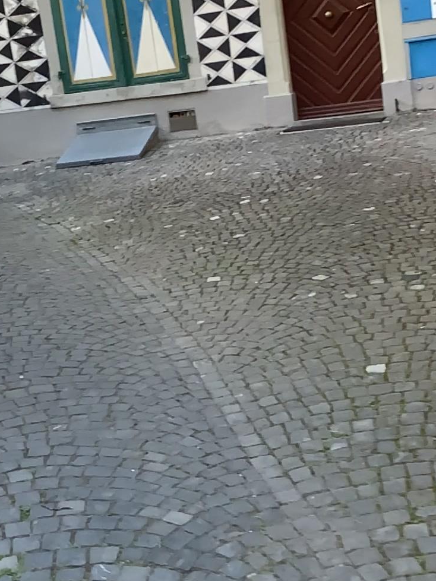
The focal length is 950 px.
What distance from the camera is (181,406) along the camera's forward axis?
3513mm

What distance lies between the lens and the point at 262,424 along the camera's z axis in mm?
3296

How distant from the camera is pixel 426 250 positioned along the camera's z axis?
478 cm

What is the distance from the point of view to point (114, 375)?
3873 millimetres

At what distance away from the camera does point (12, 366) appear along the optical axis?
4.04m

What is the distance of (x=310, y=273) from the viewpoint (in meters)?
4.83
